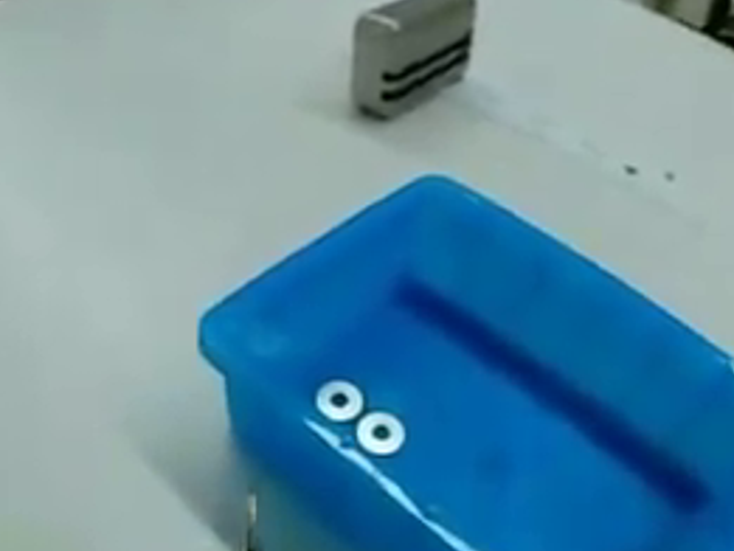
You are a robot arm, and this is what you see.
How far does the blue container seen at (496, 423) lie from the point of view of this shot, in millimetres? roughly 207 mm
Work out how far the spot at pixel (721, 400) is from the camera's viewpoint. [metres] roughly 0.178 m
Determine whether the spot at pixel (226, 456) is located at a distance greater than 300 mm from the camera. no
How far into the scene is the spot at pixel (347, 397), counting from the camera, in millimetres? roughly 204 mm
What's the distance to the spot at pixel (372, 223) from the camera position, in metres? roughly 0.206 m
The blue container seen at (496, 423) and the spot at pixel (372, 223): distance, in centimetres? roughly 8.3 cm
